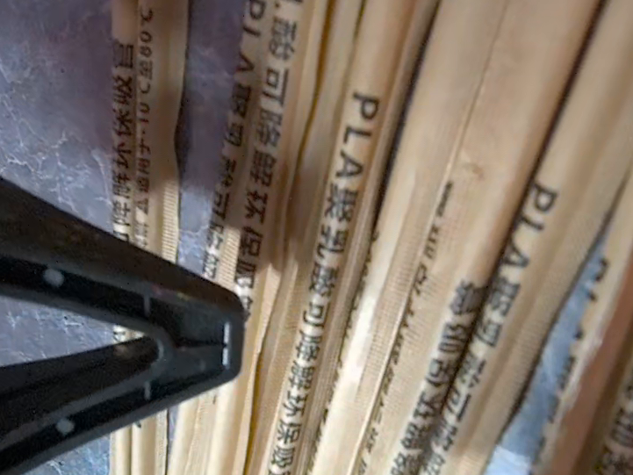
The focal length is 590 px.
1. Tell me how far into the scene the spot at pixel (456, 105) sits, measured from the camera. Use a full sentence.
Measured from the camera, the spot at pixel (456, 105) is 10.4 centimeters away.
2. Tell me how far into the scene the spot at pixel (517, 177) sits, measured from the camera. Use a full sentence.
Measured from the camera, the spot at pixel (517, 177) is 9.7 centimeters away.
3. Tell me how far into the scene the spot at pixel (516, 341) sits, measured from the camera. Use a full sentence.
Measured from the camera, the spot at pixel (516, 341) is 10.3 centimeters away.
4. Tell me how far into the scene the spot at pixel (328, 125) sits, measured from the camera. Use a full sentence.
Measured from the camera, the spot at pixel (328, 125) is 11.6 centimeters away.
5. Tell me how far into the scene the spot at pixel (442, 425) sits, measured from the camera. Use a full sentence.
Measured from the camera, the spot at pixel (442, 425) is 11.3 centimeters away.
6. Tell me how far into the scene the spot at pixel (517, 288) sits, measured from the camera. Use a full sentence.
Measured from the camera, the spot at pixel (517, 288) is 10.0 centimeters away.
